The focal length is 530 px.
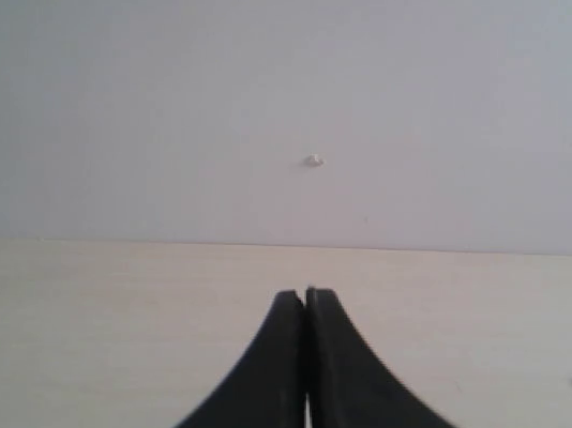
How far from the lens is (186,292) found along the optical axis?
1.949 ft

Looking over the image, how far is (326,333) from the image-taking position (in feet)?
0.312

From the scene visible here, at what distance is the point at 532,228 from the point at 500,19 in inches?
11.80

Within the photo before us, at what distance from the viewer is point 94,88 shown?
0.604 metres

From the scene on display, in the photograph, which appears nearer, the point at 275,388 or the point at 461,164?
the point at 275,388

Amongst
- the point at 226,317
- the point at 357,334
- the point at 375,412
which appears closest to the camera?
the point at 375,412

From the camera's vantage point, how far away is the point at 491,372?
1.659 ft

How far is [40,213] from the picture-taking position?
2.188ft

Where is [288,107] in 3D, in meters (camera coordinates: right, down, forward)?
(0.003, -0.129, 0.633)

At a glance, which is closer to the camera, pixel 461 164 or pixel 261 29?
pixel 261 29

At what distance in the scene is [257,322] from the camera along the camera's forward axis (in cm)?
55.0

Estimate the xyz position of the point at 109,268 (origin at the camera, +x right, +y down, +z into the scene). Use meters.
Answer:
(-0.206, 0.063, 0.630)

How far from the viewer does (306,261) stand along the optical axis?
0.691 meters

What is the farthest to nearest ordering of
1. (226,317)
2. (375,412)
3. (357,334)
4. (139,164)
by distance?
(139,164) → (226,317) → (357,334) → (375,412)

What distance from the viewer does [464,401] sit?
0.464 m

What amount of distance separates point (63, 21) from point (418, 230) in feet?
1.665

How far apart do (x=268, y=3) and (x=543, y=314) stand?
1.561 ft

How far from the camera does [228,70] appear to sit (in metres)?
0.607

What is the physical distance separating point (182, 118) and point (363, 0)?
9.84 inches

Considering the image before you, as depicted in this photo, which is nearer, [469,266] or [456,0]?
[456,0]

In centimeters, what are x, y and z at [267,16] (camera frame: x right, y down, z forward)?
(-2.1, -22.2, 58.4)

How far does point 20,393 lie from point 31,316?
0.113 metres

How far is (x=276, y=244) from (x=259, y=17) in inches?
11.52
